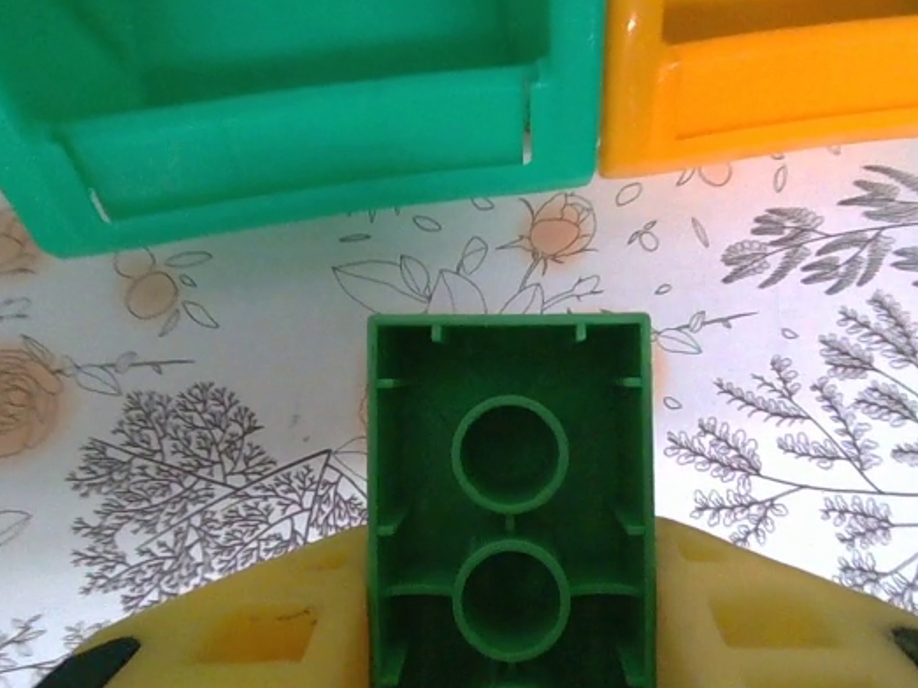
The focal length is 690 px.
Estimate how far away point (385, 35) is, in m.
0.185
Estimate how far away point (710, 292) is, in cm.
18.3
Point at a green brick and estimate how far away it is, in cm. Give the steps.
Position in the image: (509, 536)
Edges: (368, 524), (653, 521)
Apparent size = √((653 - 368)² + (524 - 521)²) = 285 px
Real size ≈ 3.4 cm
Distance from the camera = focal length · real size / apparent size = 690 · 3.4 / 285 = 8.2 cm
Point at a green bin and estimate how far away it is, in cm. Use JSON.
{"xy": [285, 62], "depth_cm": 18.2}
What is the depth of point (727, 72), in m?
0.144
